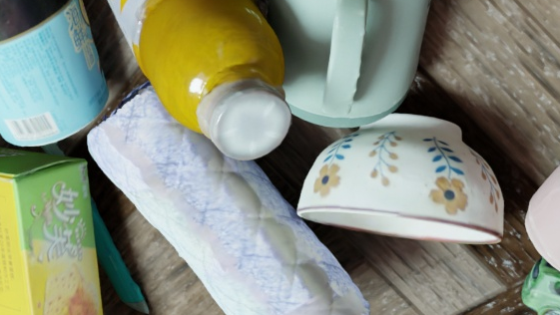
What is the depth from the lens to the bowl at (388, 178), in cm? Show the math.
Edges: (303, 181), (504, 209)
Real size across the line of sight ≈ 11.4 cm
Apparent size = sqrt((504 - 303)^2 + (209 - 181)^2) = 203 px
Focal length ≈ 920 px
Distance from the camera = focal length * real size / apparent size = 920 * 11.4 / 203 = 51.7 cm
